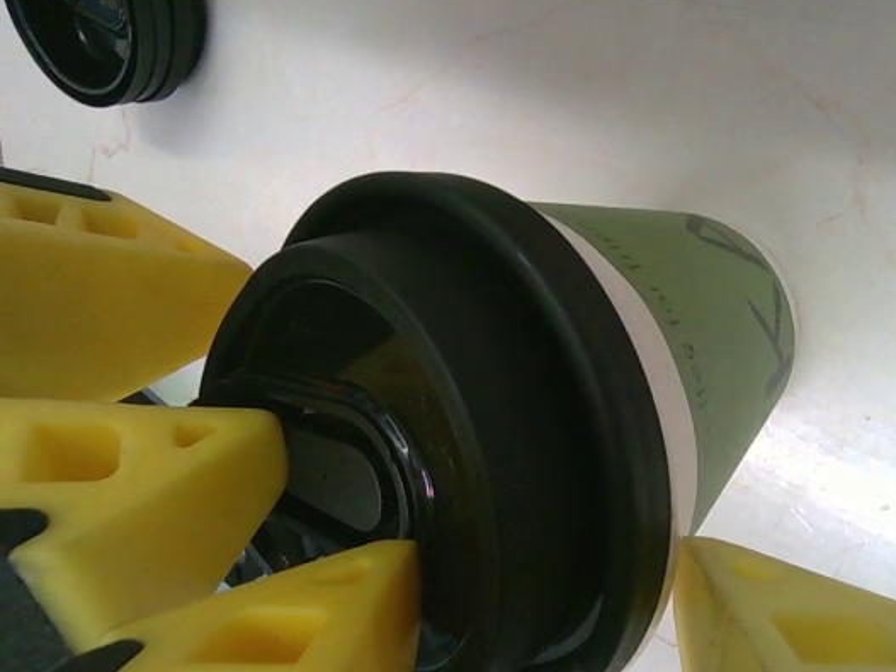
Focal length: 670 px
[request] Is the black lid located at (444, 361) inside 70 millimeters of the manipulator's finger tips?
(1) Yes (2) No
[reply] (1)
